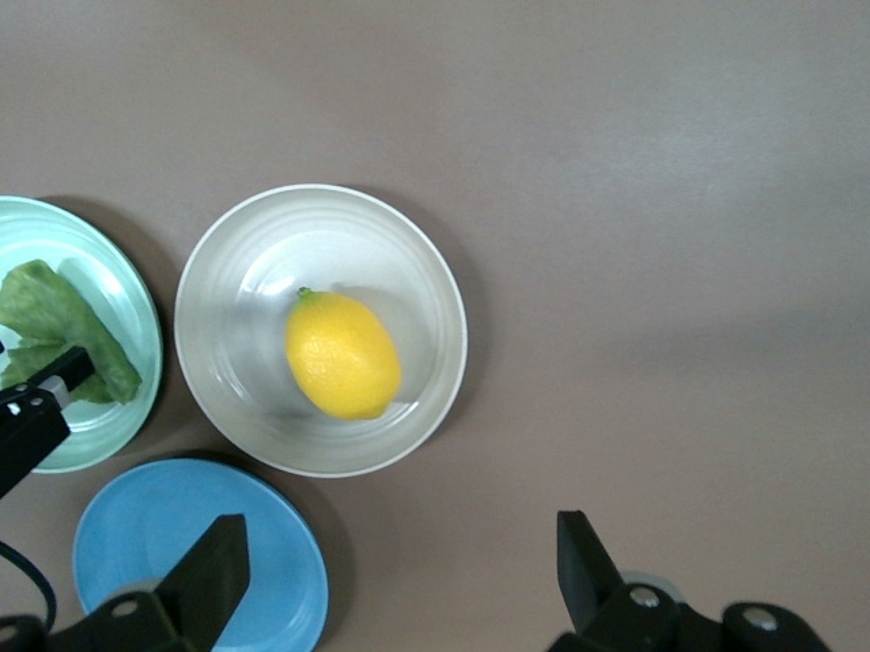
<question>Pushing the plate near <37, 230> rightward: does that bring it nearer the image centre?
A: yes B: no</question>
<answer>A</answer>
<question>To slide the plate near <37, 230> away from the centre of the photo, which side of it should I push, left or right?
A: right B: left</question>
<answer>A</answer>
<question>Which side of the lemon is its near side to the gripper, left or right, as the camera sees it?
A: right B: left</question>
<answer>A</answer>
